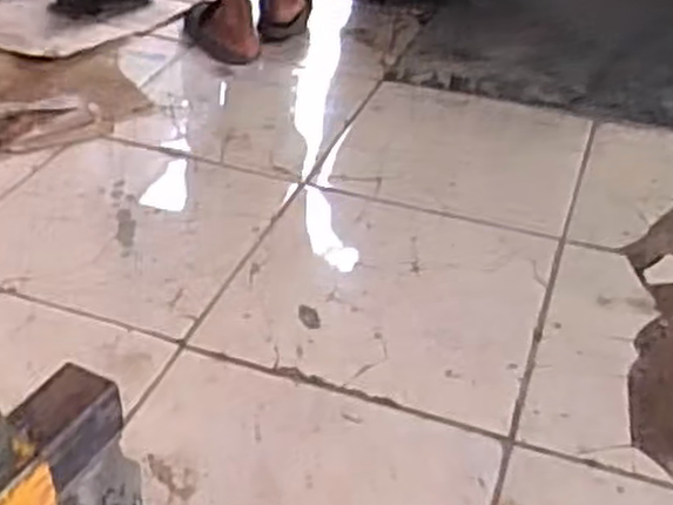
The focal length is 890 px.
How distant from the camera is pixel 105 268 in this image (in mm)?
1194

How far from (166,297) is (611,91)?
3.280ft

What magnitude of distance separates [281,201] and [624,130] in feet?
2.007

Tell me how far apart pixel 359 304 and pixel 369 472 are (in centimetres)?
27.6

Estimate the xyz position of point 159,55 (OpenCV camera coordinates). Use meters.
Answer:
(-0.349, -0.386, 1.723)

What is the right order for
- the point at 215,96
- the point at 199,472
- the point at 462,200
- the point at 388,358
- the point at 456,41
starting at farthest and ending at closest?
the point at 456,41, the point at 215,96, the point at 462,200, the point at 388,358, the point at 199,472

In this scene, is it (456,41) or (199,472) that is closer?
(199,472)

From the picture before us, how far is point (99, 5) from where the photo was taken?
1859mm

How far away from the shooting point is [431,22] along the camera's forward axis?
73.21 inches

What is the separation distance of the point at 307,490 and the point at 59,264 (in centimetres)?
50.4

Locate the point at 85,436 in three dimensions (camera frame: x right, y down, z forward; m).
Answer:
(-0.222, 0.161, 0.787)

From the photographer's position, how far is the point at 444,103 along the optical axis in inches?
62.97

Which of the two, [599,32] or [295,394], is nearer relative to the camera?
[295,394]

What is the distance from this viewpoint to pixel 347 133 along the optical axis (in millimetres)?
1515

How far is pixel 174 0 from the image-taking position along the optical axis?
6.383 ft

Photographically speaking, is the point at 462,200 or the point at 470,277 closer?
the point at 470,277

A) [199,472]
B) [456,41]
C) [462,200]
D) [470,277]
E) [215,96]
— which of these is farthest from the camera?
[456,41]

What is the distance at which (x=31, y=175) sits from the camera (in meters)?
1.356

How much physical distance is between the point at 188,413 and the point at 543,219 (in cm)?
62.0

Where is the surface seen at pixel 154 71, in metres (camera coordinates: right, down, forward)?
(-0.346, -0.345, 1.668)

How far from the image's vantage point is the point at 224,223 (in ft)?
4.178

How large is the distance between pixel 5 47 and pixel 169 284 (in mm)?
789

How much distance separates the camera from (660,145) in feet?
4.831
